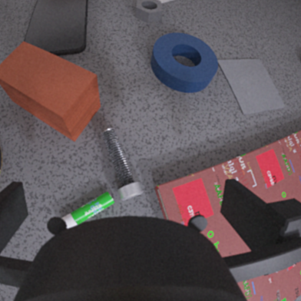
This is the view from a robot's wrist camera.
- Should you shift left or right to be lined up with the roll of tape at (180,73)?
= right
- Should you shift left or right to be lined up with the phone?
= left
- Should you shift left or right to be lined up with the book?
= right
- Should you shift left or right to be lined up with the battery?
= left
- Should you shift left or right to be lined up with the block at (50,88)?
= left
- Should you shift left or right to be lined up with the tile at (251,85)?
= right
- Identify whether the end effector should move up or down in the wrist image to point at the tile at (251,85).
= up
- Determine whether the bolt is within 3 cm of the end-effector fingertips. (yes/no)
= No.
